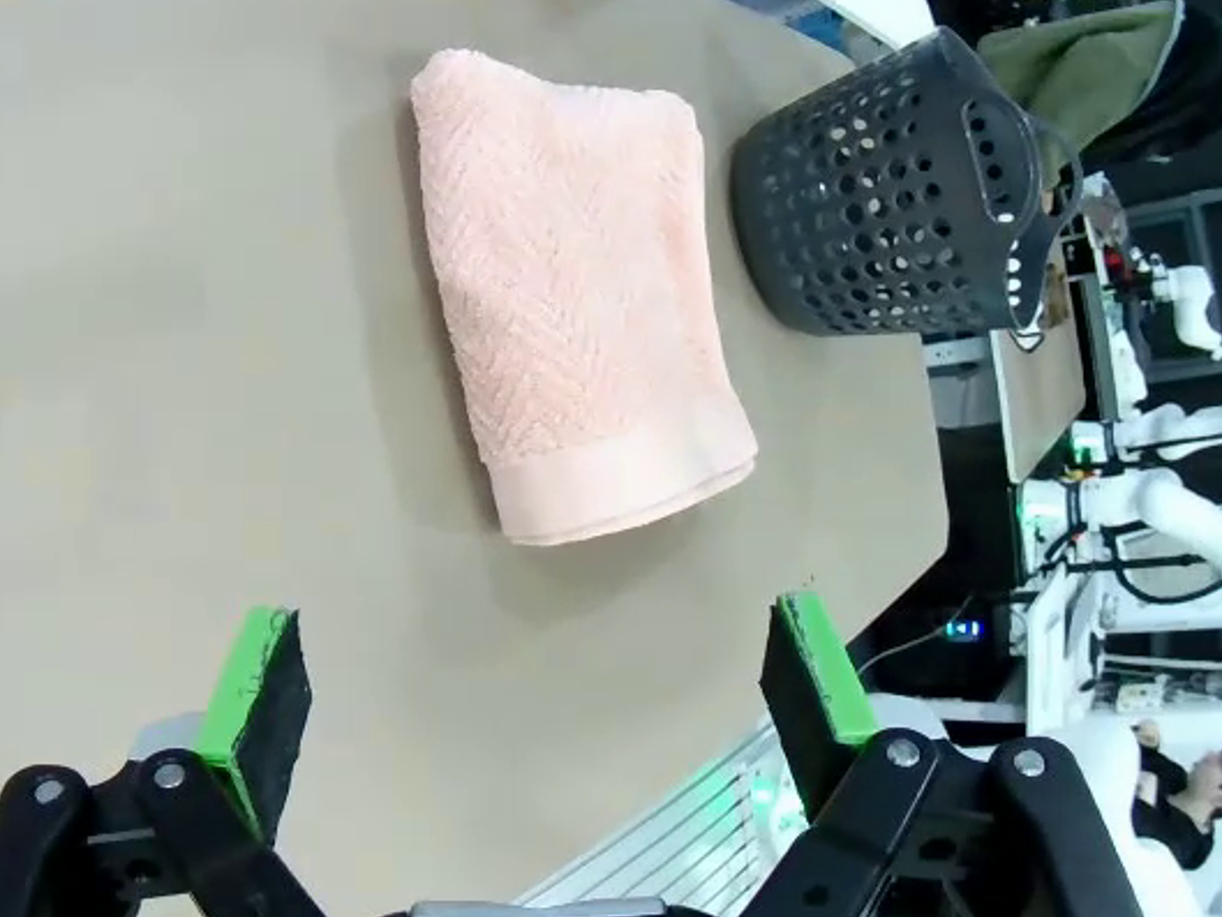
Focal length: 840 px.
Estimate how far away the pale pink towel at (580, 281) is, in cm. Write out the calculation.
Real size ~ 23.3 cm
Endpoints: (545, 82), (625, 528)
Size in pixels = sqrt((625 - 545)**2 + (528 - 82)**2) = 453 px
Distance = focal length * real size / size in pixels = 840 * 23.3 / 453 = 43.2 cm
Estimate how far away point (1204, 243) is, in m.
3.41
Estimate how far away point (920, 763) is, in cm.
9.5
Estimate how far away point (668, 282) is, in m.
0.48
